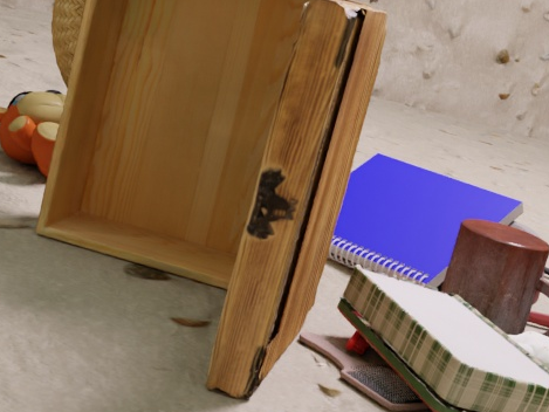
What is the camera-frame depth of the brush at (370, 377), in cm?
83.1
